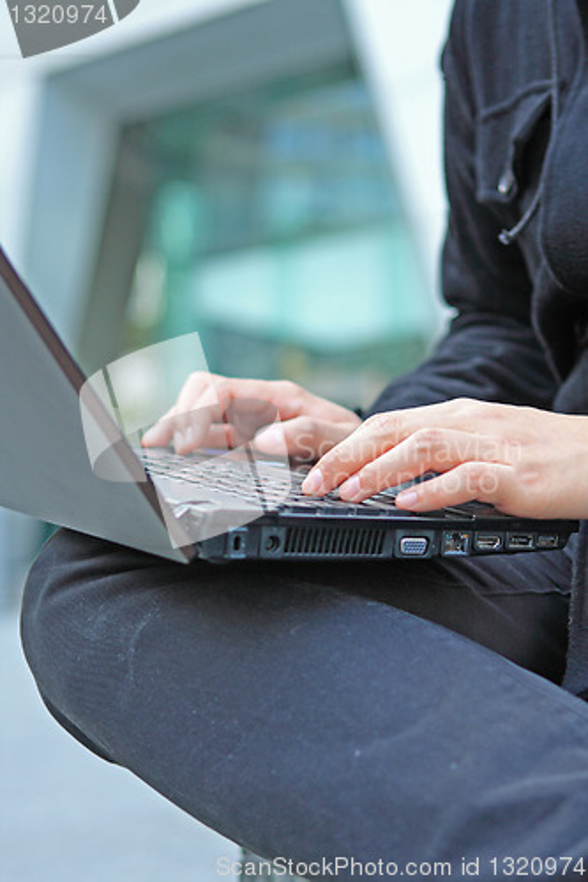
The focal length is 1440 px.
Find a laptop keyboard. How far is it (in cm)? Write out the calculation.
Location: (256, 482)
Endpoints: (140, 457), (389, 508)
Size in the image = √((389 − 140)² + (508 − 457)²) = 254 px
Actual size ≈ 16.0 cm
Depth = focal length × actual size ÷ size in the image = 1440 × 16.0 ÷ 254 = 90.7 cm
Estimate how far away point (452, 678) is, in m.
0.756
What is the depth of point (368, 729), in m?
0.738
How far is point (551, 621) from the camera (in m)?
0.942
